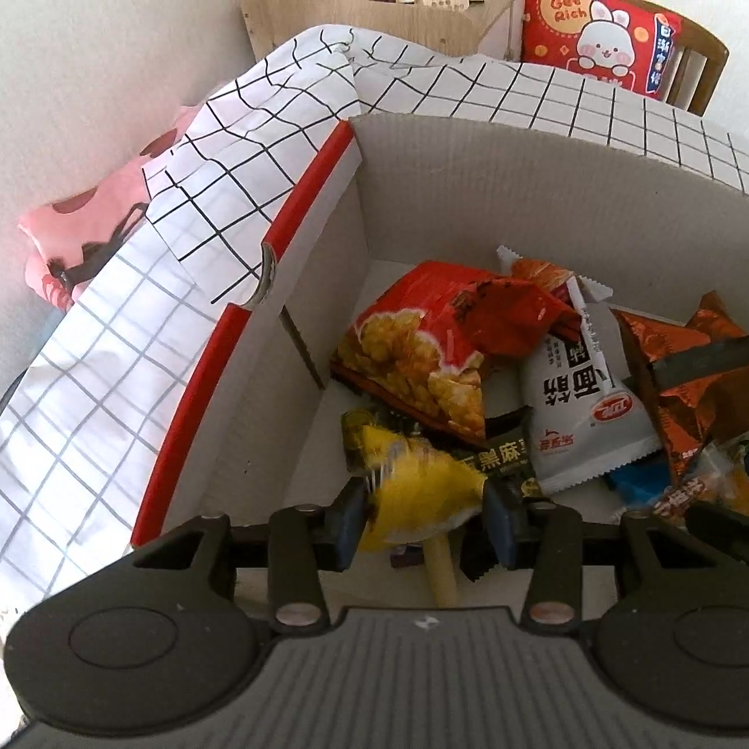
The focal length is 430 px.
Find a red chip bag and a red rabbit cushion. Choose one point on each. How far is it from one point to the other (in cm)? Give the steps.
Red chip bag: pixel (422, 347), depth ~ 16.8 cm
Red rabbit cushion: pixel (617, 42), depth ~ 62.7 cm
Offset across the image ~ 81.2 cm
Depth offset = 62.7 - 16.8 = 45.9 cm
Straight-line distance = sqrt(offset across the image**2 + depth offset**2) = sqrt(81.2**2 + 45.9**2) = 93.3 cm
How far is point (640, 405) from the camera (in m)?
0.182
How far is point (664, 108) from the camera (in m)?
0.378
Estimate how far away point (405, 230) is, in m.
0.245
